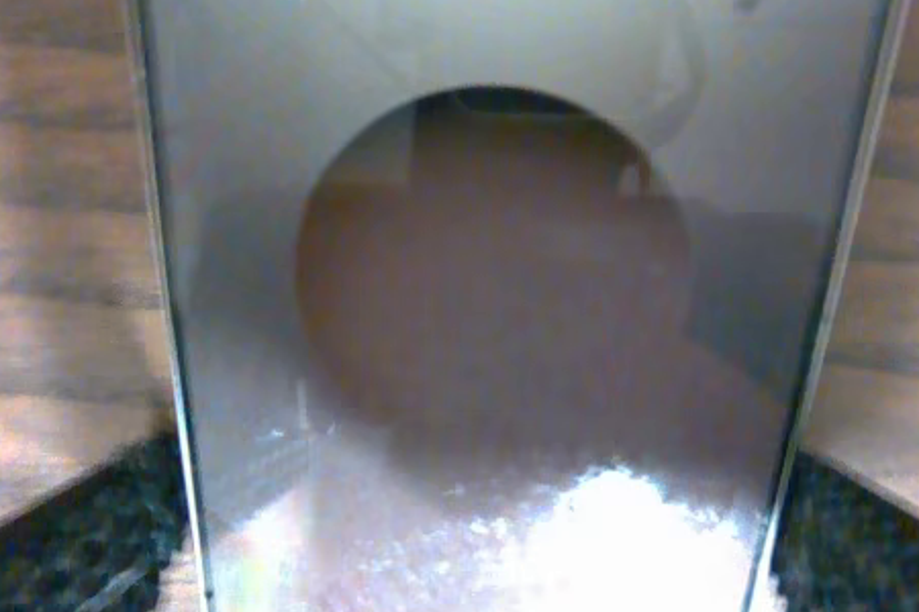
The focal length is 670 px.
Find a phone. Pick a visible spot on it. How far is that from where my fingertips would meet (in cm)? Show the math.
Where the fingertips would meet: pixel (470, 488), depth ≈ 9.5 cm
Phone: pixel (515, 98), depth ≈ 7.2 cm
Forward = object depth - fingertip depth = 7.2 - 9.5 = -2.3 cm
Right of the fingertips ≈ 0.5 cm
Down from the fingertips ≈ -5.0 cm
Distance = √(forward² + right² + down²) = √((-2.3)² + 0.5² + (-5.0)²) = 5.5 cm
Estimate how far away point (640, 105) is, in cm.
7.2
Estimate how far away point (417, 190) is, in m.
0.076
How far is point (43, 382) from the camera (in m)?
0.092
